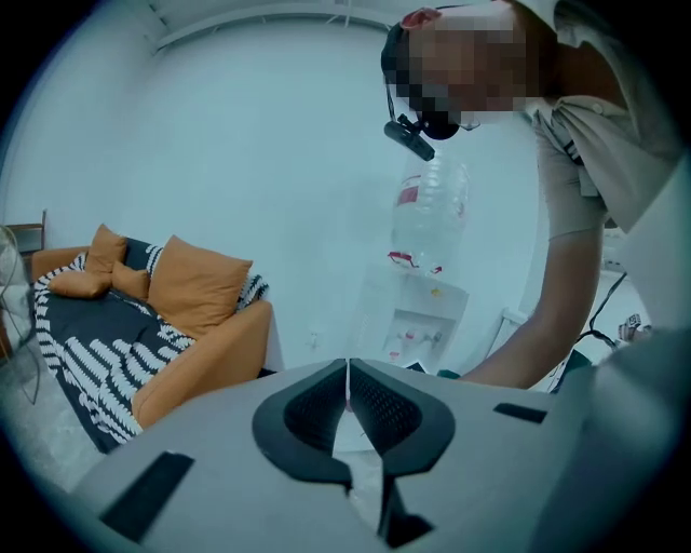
Which is nearer in depth, the point at [362, 352] or the point at [469, 262]?
Answer:
point at [362, 352]
Which is farther out, the point at [371, 250] or the point at [435, 305]?
Answer:
point at [371, 250]
Tell me how far it is between the point at [469, 262] and the point at [362, 352]. Give it in cm. Number only.
Answer:
85.2
Is it the case that the point at [423, 272] lies farther from the camera than the point at [322, 351]? Write 1 for yes and 0 for no.
Answer:
0
How far off is the point at [301, 136] from whoever took this picture in cm? Number only.
Answer:
66.5
